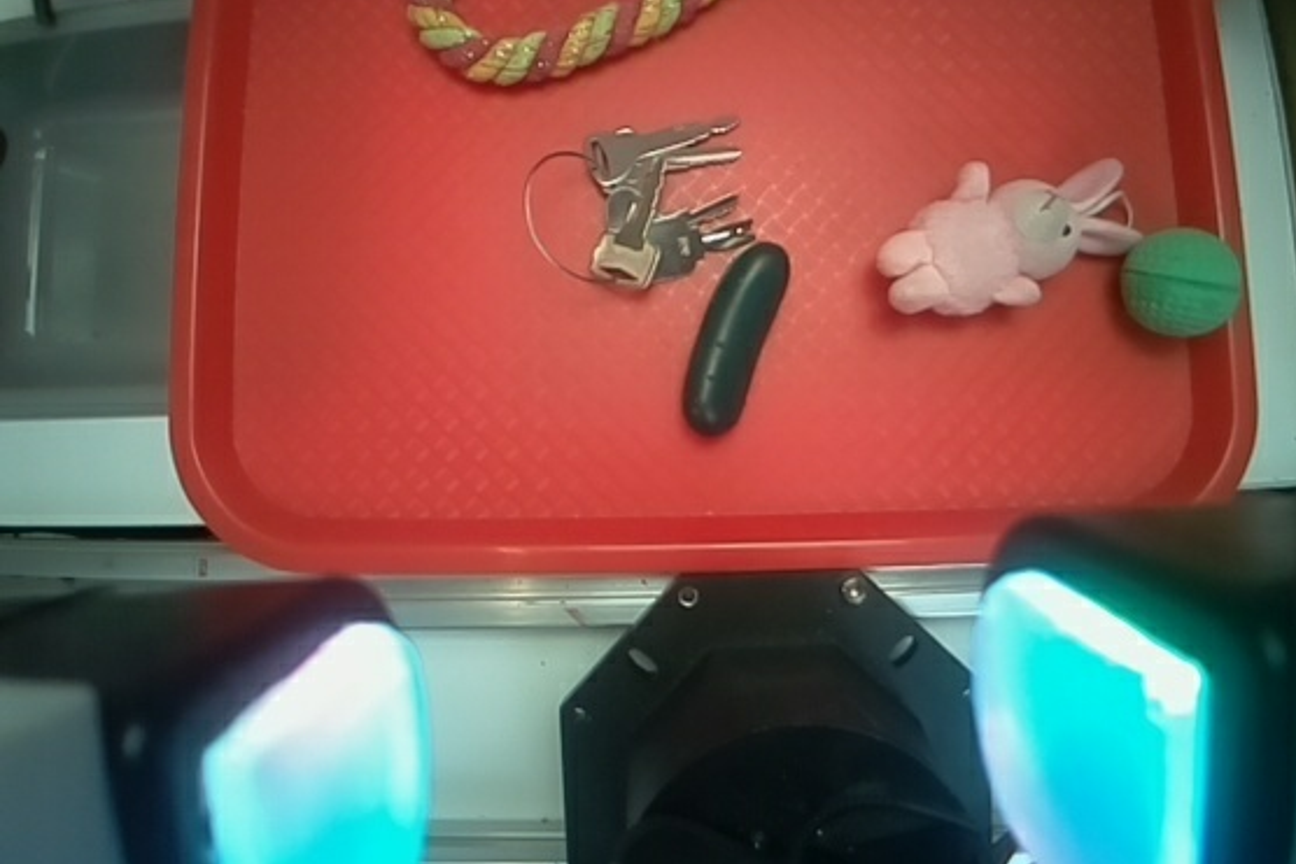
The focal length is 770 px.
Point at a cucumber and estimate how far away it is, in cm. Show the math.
Location: (733, 336)
Opposite edges: (698, 431), (767, 242)
Size in the image = √((767 - 698)² + (431 - 242)²) = 201 px
True size ≈ 7.1 cm
Distance from the camera = focal length × true size / size in the image = 770 × 7.1 / 201 = 27.2 cm
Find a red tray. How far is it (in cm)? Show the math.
Location: (700, 487)
Opposite edges: (179, 196), (1233, 182)
Size in the image = √((1233 - 179)² + (196 - 182)²) = 1054 px
True size ≈ 40.7 cm
Distance from the camera = focal length × true size / size in the image = 770 × 40.7 / 1054 = 29.7 cm
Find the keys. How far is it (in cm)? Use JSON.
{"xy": [651, 210], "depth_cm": 28.5}
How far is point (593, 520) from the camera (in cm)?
28.6
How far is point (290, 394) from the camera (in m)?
0.29
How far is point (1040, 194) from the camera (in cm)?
26.8
